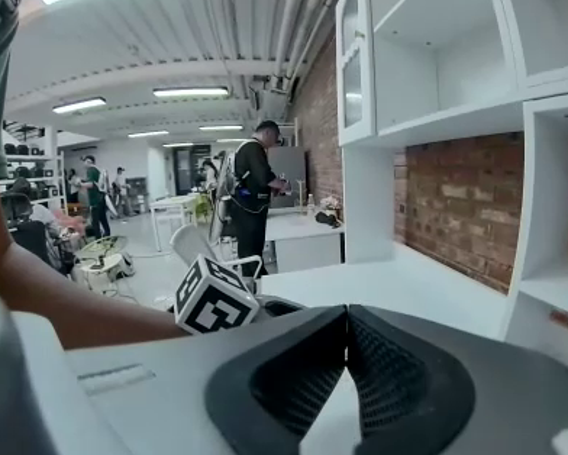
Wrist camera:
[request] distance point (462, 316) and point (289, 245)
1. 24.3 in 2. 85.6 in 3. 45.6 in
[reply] 3. 45.6 in
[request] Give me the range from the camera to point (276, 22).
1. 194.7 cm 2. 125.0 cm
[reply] 1. 194.7 cm
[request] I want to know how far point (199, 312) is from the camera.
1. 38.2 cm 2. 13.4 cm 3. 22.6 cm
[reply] 3. 22.6 cm
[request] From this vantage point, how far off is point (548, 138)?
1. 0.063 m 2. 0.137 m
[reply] 2. 0.137 m
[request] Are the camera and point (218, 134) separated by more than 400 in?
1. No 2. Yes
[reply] 1. No
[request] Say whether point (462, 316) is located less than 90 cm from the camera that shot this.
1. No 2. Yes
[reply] 2. Yes
